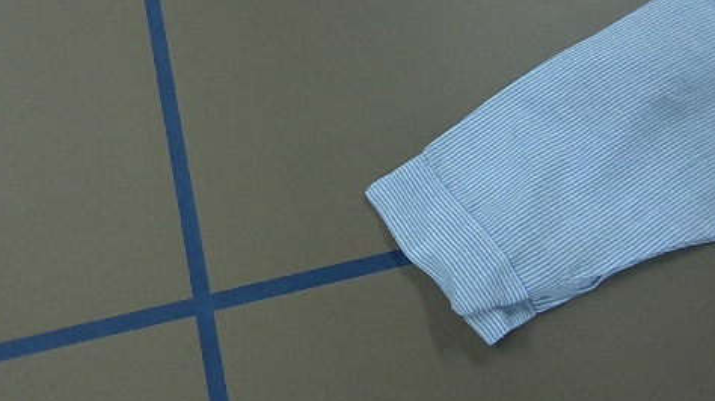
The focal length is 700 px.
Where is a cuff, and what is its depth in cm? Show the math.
Pixel: (432, 226)
Opposite edges: (389, 174), (515, 327)
Size in pixels = √((515 − 389)² + (327 − 174)²) = 198 px
Real size ≈ 11.2 cm
Distance from the camera = focal length × real size ÷ size in pixels = 700 × 11.2 ÷ 198 = 39.6 cm
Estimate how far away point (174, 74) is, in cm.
44.6
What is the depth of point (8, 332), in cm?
38.9
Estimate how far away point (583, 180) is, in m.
0.42
